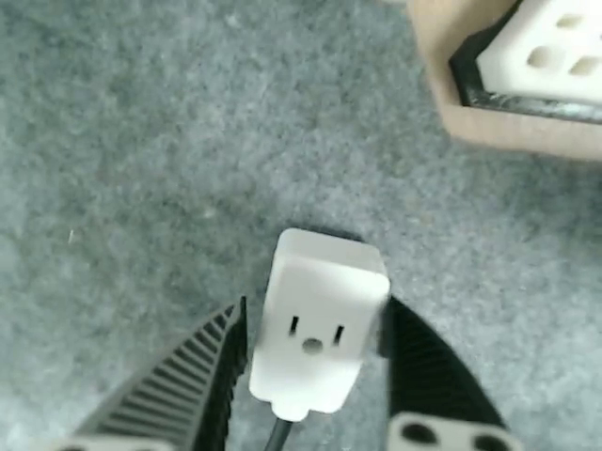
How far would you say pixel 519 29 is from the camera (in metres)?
0.085

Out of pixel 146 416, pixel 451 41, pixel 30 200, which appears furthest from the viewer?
pixel 30 200

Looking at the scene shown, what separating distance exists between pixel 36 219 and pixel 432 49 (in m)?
0.120

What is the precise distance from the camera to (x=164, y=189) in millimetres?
121

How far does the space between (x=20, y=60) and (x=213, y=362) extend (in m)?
0.092

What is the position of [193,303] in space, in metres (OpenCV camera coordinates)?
(-0.033, 0.024, 0.134)

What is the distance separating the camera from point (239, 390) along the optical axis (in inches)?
5.74

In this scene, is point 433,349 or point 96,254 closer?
point 433,349

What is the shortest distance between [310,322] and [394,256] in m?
0.033

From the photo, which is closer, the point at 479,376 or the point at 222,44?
the point at 222,44

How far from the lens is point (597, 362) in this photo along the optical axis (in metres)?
0.135

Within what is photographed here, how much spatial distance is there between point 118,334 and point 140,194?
0.165ft

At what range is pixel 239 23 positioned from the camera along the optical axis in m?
0.104

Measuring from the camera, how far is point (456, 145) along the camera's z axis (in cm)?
11.2

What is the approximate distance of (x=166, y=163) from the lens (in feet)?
0.387

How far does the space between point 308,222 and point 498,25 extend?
0.218ft

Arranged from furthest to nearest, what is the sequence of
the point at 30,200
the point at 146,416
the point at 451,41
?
the point at 30,200 > the point at 451,41 > the point at 146,416

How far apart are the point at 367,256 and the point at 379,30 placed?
0.055 metres

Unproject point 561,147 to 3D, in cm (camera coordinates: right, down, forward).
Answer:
(6.8, -2.1, 11.1)

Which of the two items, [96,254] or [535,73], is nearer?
[535,73]

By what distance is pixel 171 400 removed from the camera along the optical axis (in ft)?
0.273

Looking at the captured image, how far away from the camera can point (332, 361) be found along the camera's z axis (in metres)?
0.114

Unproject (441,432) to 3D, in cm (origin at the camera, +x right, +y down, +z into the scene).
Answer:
(2.4, 3.5, 7.2)
